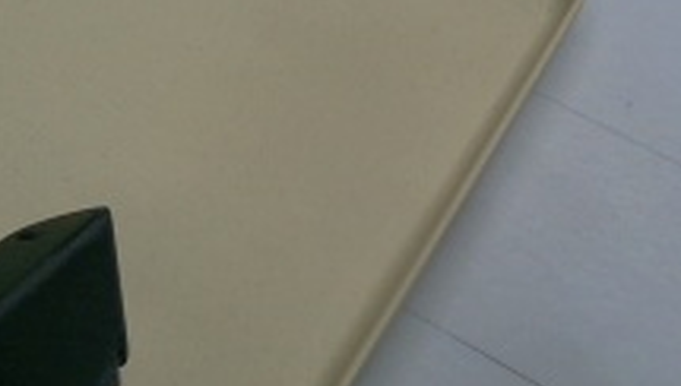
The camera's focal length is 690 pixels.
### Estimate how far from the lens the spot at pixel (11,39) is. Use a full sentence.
Seen from the camera, the spot at pixel (11,39) lies at a depth of 25.3 centimeters.

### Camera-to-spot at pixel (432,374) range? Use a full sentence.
The spot at pixel (432,374) lies at roughly 20.6 centimeters from the camera.

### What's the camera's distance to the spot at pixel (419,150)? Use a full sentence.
The z-distance from the camera to the spot at pixel (419,150) is 23.9 centimeters.

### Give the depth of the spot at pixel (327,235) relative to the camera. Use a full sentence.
The distance from the camera to the spot at pixel (327,235) is 22.4 centimeters.

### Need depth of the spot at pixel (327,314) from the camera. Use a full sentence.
The image puts the spot at pixel (327,314) at a depth of 21.2 centimeters.

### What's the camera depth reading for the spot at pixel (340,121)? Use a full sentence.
The range from the camera to the spot at pixel (340,121) is 24.3 centimeters.

